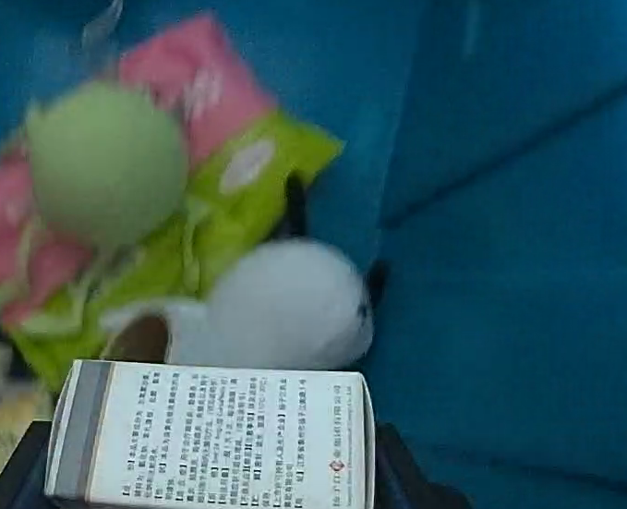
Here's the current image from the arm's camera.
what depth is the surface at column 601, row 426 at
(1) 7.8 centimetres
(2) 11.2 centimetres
(2)
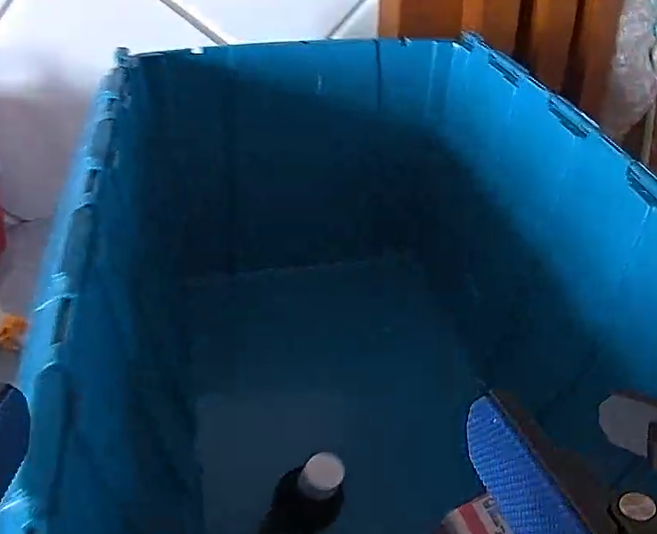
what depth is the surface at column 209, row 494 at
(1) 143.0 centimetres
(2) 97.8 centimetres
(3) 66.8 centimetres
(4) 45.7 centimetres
(4)
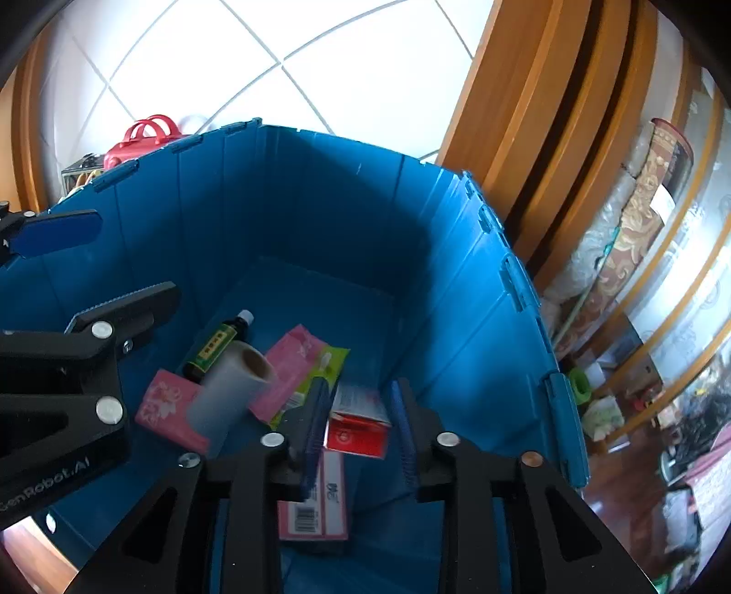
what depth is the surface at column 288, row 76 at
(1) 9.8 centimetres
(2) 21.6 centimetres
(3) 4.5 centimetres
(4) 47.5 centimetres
(4)
